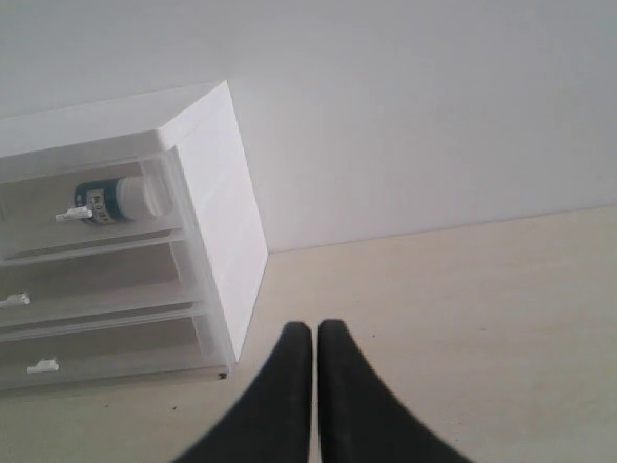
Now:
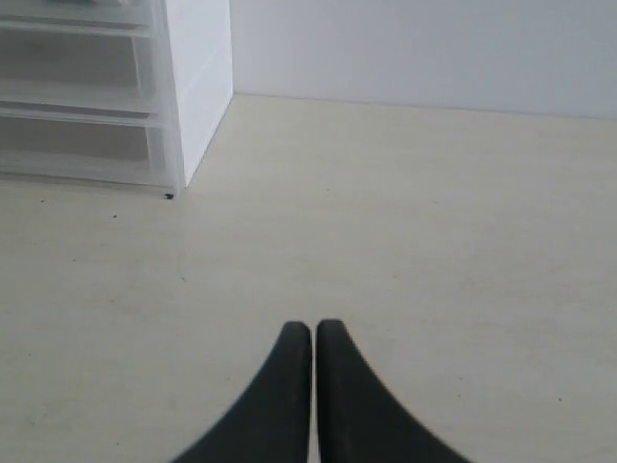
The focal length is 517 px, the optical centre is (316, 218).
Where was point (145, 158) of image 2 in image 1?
[195, 344]
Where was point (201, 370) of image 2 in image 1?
out of view
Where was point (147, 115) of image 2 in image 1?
[191, 304]
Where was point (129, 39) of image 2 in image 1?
[167, 244]
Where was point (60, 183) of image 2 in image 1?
[120, 383]
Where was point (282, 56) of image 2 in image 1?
[306, 212]
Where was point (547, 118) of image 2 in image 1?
[575, 213]
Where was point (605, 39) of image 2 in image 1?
[608, 131]
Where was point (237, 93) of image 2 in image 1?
[271, 252]
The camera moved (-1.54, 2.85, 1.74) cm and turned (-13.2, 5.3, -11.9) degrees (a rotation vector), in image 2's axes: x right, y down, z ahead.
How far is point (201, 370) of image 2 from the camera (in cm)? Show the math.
Match in image 1: out of view, so can't triangulate
Depth ≈ 32.0 cm
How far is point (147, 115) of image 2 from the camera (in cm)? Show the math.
Match in image 1: (191, 304)
Lens distortion: small
Corrected for the turn = (191, 304) rotated by (13.2, -5.3, 11.9) degrees = (137, 152)
Parallax in y = 152 − 115 = 37 px
Pixels from centre = 152 − 218 = -66 px
Depth = (focal length × move down − pixels from centre × move ahead) / parallax = (517 × 2.85 − (-66) × 1.74) / 37 = (1473.45 − (-114.84)) / 37 = 1588.29 / 37 = 42.9 cm
